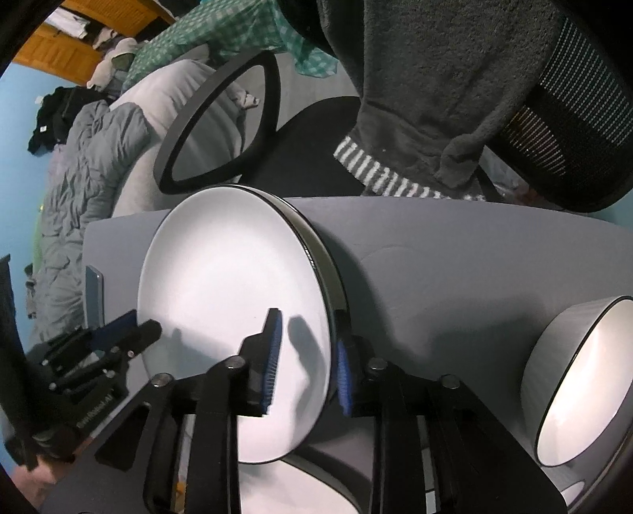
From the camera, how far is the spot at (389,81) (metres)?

~0.243 m

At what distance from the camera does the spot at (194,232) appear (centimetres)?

~15.0 cm

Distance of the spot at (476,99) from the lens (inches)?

~7.0 in

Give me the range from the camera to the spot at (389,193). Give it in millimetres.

~323 mm

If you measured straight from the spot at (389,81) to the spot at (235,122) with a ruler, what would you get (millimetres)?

~865 mm

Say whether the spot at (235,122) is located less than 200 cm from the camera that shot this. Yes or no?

Yes

